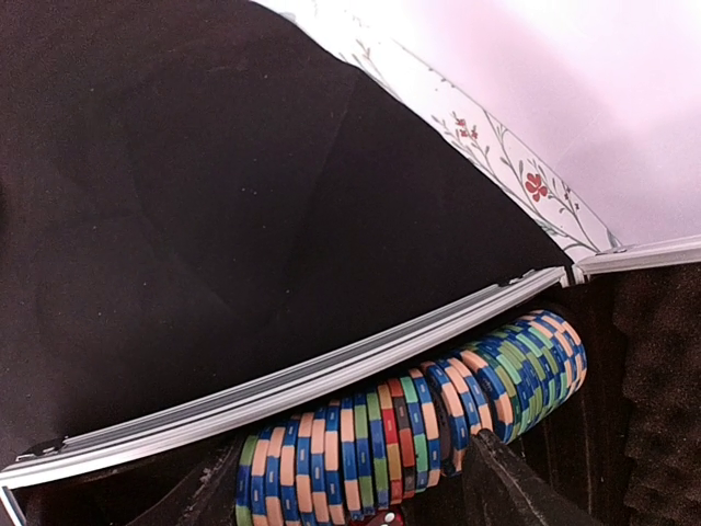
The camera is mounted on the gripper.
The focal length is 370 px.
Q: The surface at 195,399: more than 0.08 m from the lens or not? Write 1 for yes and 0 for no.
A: 1
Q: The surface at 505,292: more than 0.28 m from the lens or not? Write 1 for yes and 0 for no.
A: 0
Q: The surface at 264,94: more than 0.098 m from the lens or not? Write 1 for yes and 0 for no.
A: 1
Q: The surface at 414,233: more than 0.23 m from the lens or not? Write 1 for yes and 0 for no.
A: 0
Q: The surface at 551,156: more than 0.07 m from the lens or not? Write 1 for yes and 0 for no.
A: 1
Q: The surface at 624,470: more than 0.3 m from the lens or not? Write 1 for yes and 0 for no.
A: 0
